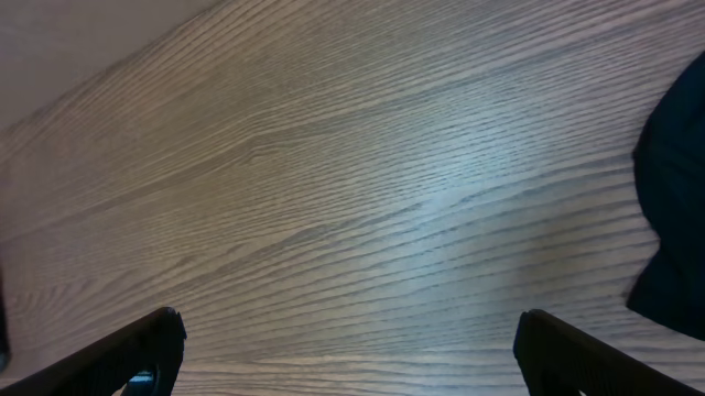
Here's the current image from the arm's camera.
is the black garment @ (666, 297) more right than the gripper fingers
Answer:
Yes.
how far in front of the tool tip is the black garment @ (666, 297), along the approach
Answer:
Around 11.1 centimetres to go.
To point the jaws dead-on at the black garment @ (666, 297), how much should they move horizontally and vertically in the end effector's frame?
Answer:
Move 20.6 centimetres right and 8.4 centimetres down.
